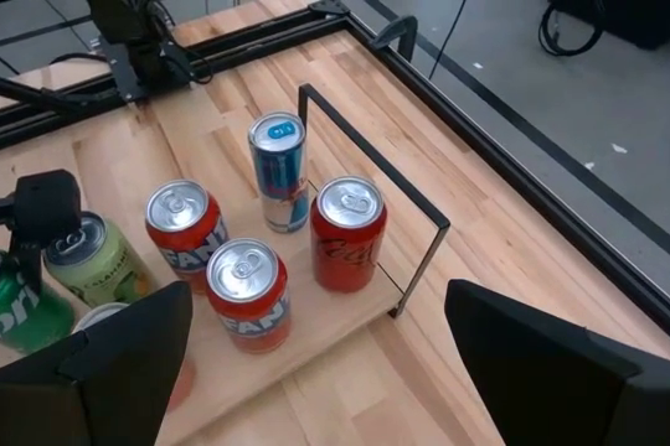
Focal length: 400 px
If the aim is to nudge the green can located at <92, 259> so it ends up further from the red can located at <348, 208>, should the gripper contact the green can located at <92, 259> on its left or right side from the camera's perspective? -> right
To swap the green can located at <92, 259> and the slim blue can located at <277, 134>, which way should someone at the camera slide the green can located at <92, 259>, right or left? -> right
